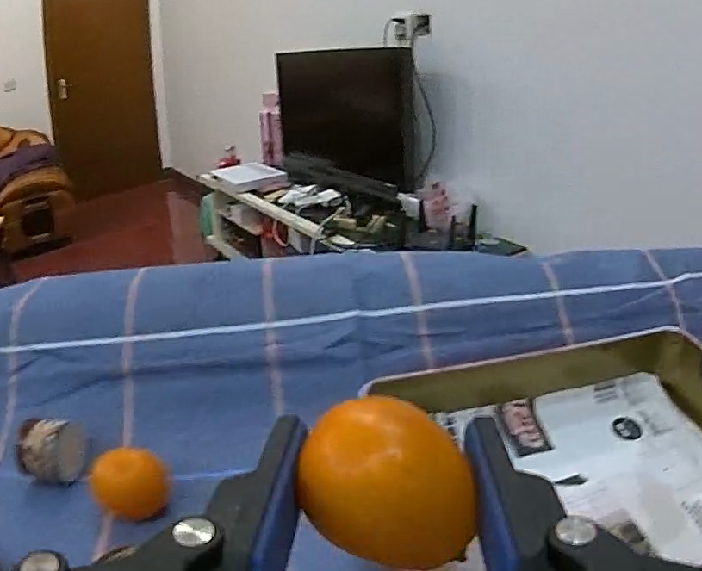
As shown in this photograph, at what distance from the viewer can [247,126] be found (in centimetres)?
280.5

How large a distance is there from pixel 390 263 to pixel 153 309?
6.05 inches

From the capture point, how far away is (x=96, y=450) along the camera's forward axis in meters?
0.269

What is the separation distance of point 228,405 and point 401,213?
1.292 meters

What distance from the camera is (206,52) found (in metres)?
3.082

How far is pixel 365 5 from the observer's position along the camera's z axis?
5.660 ft

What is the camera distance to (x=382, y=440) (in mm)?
96

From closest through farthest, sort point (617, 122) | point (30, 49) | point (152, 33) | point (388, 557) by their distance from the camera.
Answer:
point (388, 557), point (617, 122), point (30, 49), point (152, 33)

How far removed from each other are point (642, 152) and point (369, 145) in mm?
885

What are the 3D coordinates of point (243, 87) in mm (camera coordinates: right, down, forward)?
(-602, -1088, 2727)

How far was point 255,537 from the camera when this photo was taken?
76mm

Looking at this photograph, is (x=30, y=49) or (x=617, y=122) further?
(x=30, y=49)

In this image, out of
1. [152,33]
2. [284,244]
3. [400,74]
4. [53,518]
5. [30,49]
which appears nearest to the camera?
[53,518]

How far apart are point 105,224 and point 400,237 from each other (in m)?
2.659

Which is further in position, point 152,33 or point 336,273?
point 152,33

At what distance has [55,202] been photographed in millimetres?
2833

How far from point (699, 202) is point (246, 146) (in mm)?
2415

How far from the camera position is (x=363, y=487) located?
0.300ft

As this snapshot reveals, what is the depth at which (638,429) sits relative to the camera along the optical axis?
0.864 ft

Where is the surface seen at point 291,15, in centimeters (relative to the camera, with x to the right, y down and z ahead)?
(-28.2, -121.8, 215.3)

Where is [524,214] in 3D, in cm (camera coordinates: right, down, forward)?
(48.1, -20.2, 141.2)

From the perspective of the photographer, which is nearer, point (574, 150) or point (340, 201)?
point (574, 150)

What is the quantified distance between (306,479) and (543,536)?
47 mm
